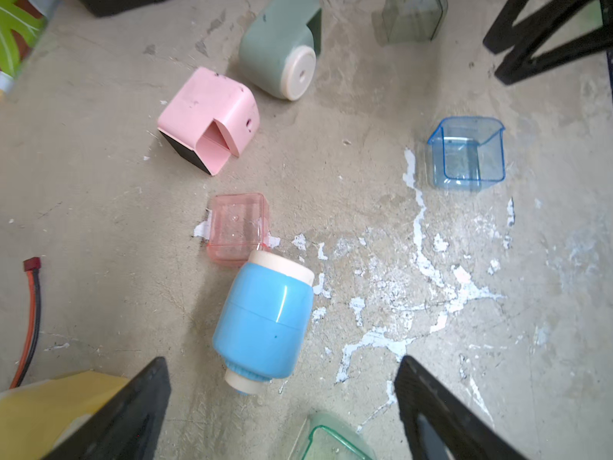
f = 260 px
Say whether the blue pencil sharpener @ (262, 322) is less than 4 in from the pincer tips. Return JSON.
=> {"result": true}
